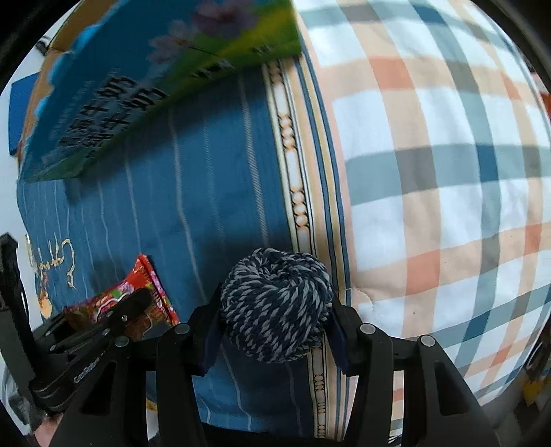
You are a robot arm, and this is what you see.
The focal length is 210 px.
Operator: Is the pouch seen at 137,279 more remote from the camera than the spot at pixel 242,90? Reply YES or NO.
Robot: YES.
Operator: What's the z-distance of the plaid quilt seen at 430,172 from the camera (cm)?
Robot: 10.7cm.
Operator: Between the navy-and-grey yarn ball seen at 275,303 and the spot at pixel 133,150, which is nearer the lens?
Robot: The navy-and-grey yarn ball seen at 275,303.
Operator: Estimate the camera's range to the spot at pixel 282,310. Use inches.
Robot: 3.1in.
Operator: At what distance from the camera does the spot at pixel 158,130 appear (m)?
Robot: 0.149m.
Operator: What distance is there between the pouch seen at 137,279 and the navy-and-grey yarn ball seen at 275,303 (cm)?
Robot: 15.2cm.
